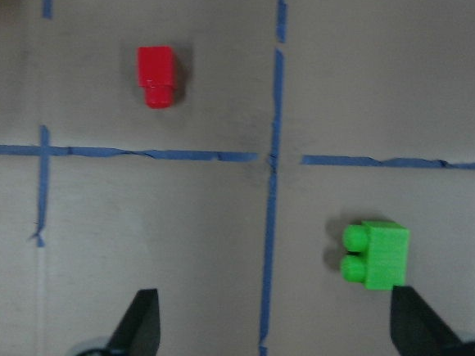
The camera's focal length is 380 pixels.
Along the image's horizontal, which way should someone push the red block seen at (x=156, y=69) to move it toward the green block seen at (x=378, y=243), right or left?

right

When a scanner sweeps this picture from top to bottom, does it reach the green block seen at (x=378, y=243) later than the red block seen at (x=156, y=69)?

yes

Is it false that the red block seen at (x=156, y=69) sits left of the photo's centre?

no

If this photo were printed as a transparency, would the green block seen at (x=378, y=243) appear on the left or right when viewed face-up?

right

